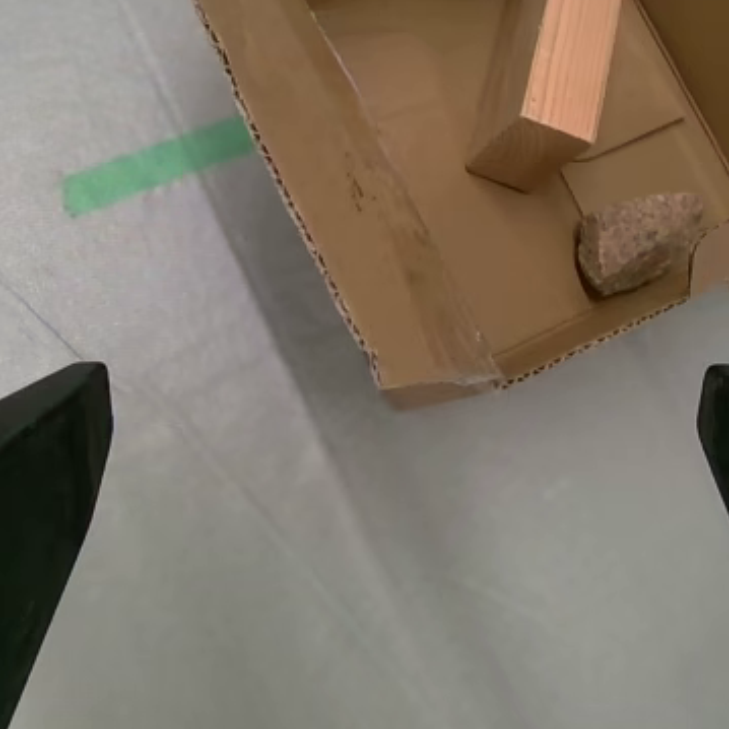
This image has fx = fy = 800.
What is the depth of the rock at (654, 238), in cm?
40.6
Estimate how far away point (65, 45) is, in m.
0.376
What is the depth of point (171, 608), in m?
0.323
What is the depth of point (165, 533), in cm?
33.0
